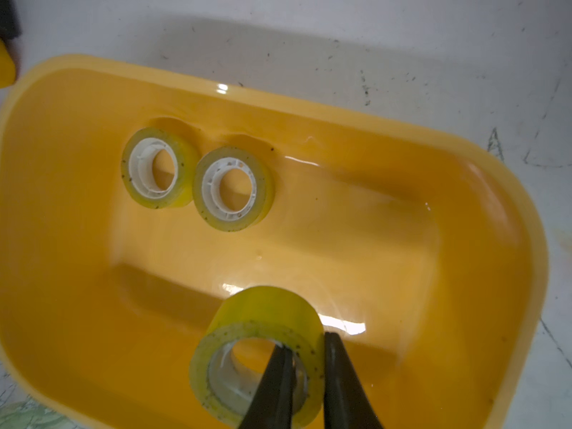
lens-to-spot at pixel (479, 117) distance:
13.1 centimetres.
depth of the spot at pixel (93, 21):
18.4 centimetres.
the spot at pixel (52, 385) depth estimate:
14.1 centimetres.
